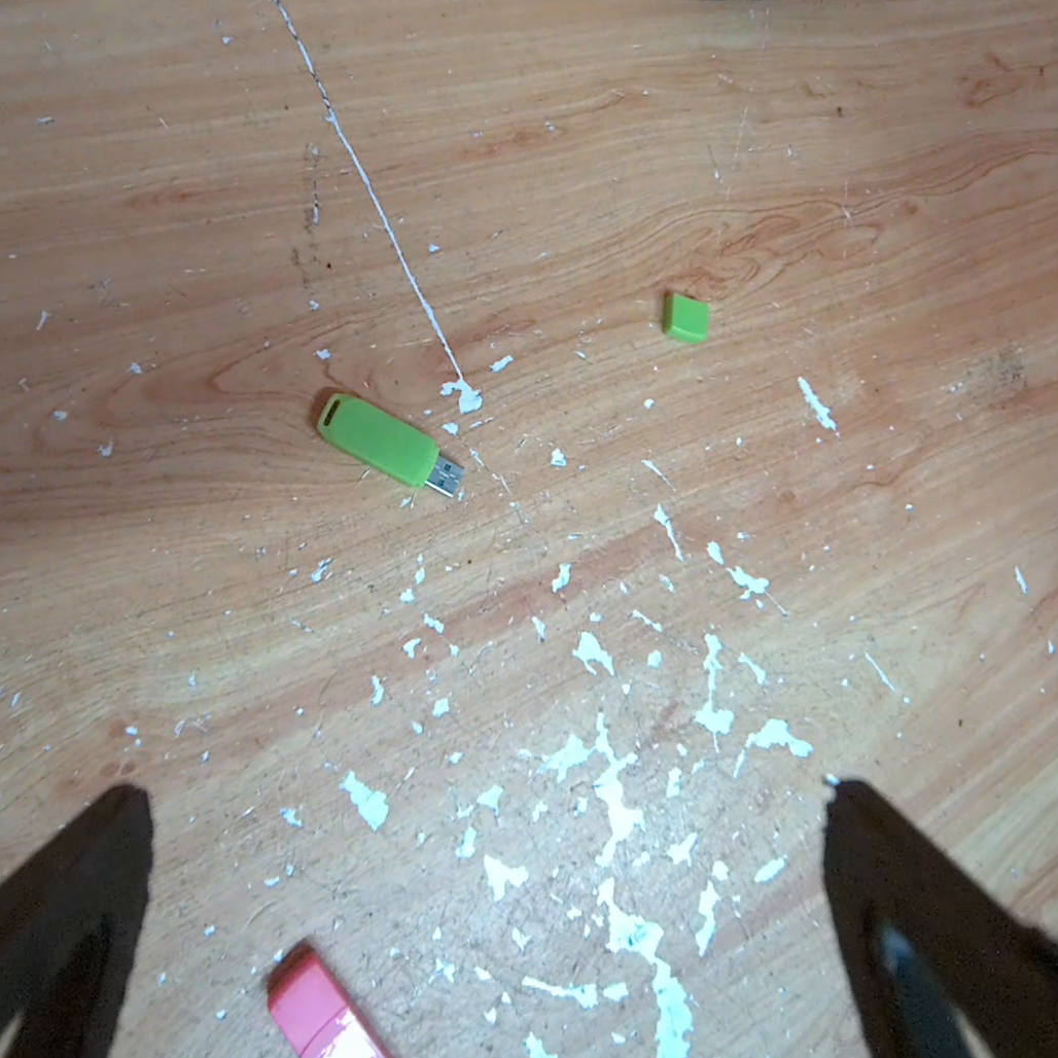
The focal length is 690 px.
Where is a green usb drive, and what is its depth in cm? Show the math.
Pixel: (356, 428)
Edge pixels: (323, 410), (459, 481)
Size in pixels = sqrt((459 - 323)^2 + (481 - 410)^2) = 153 px
Real size: about 5.6 cm
Distance from the camera = focal length * real size / size in pixels = 690 * 5.6 / 153 = 25.3 cm
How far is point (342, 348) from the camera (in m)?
0.262
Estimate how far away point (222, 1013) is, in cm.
21.0
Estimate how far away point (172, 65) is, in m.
0.263
